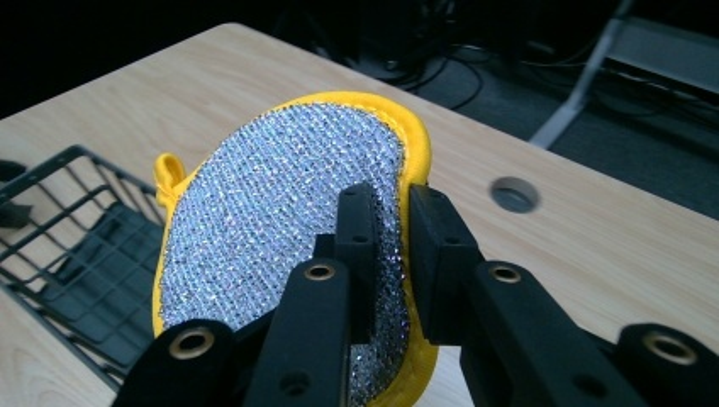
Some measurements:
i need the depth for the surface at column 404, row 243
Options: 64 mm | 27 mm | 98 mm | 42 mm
98 mm
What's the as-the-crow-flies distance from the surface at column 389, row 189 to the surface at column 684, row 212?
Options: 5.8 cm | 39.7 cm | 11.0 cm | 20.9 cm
39.7 cm
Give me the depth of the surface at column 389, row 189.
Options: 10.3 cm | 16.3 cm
10.3 cm
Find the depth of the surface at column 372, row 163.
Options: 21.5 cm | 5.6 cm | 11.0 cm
11.0 cm
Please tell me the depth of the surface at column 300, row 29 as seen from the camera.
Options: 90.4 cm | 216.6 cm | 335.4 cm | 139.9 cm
139.9 cm
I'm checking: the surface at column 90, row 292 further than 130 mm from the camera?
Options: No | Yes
Yes
